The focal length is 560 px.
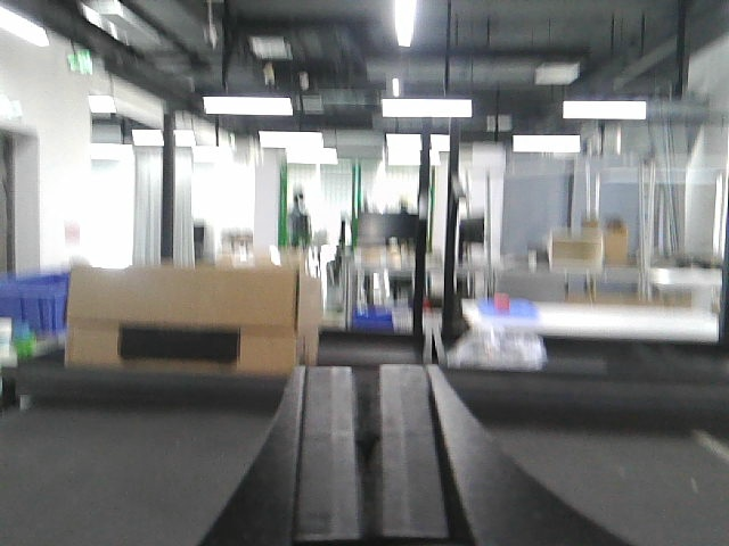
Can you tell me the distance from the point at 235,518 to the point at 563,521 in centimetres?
3.9

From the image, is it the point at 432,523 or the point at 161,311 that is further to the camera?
the point at 161,311

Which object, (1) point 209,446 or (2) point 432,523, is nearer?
(2) point 432,523

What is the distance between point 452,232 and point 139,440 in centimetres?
125.9

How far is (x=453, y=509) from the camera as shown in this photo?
0.07m

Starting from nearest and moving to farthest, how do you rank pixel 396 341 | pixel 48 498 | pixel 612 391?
pixel 48 498 → pixel 612 391 → pixel 396 341

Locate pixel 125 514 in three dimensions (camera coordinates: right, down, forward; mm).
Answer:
(-302, 331, 720)

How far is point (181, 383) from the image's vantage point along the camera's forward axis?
107.2 cm

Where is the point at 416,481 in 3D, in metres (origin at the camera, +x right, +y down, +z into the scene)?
(0.007, 0.031, 0.078)

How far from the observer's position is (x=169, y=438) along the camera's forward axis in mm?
944

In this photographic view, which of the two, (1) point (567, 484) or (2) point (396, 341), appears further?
(2) point (396, 341)

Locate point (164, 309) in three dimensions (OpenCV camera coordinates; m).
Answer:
(-0.387, 0.108, 1.097)

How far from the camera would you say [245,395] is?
106.6cm

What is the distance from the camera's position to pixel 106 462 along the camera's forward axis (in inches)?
33.81

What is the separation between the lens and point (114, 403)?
3.613 feet

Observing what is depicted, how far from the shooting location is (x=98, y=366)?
109.7cm

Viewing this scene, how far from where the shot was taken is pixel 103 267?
1102mm

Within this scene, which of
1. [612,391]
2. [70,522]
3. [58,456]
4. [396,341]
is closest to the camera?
[70,522]

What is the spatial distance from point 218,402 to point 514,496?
3.535 ft

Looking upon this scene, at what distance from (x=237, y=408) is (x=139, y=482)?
28.9cm

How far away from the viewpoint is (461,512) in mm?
69

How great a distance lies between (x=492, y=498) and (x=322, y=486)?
0.073 ft
